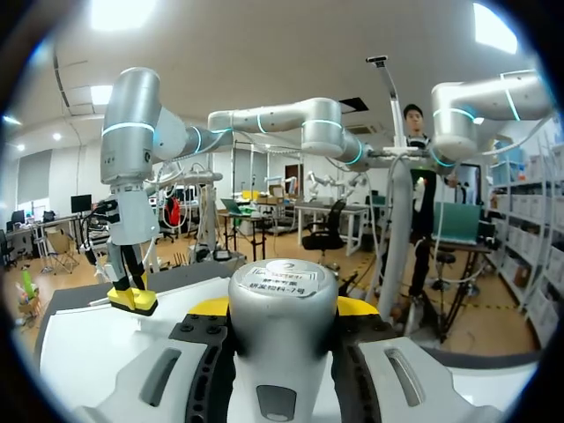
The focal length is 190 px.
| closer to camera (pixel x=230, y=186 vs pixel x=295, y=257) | Pixel x=295, y=257 |
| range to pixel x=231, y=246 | 2.85 meters |
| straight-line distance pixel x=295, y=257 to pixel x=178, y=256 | 1.87 meters |
